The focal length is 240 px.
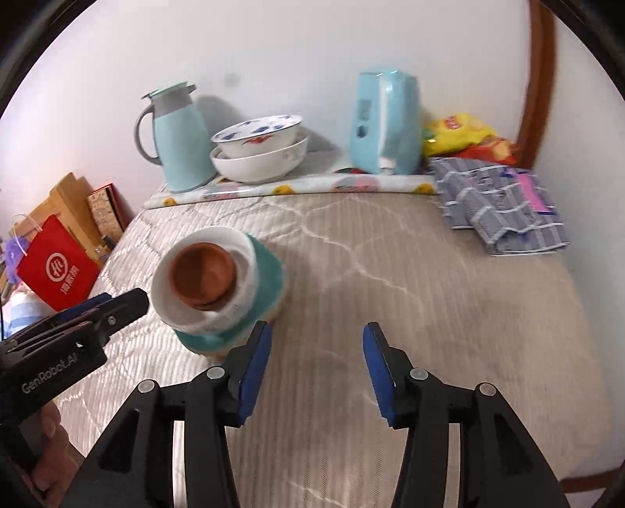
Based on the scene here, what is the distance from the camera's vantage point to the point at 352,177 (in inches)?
15.09

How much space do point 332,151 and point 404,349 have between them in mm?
462

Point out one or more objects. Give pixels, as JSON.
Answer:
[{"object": "red bag", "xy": [59, 270]}]

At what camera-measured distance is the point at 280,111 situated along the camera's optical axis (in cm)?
45.9

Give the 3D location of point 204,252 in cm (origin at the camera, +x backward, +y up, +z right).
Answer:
(-23.9, 1.5, -12.3)

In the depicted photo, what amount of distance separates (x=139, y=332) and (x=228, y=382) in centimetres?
28.1

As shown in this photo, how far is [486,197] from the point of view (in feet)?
1.013

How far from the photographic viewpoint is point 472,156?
379mm

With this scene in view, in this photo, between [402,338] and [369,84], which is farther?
[369,84]

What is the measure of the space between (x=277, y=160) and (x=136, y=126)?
31.2 centimetres

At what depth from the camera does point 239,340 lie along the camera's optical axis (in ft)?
0.697

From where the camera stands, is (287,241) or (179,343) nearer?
(179,343)

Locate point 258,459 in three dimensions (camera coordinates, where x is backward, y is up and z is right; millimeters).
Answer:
(-165, -178, -55)

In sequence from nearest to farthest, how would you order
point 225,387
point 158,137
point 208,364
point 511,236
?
point 225,387 → point 208,364 → point 511,236 → point 158,137

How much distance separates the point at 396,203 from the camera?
377mm

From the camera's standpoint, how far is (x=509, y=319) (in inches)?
8.99

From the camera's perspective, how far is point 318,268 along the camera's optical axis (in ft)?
0.990

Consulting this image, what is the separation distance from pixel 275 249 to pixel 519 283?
36.1 centimetres
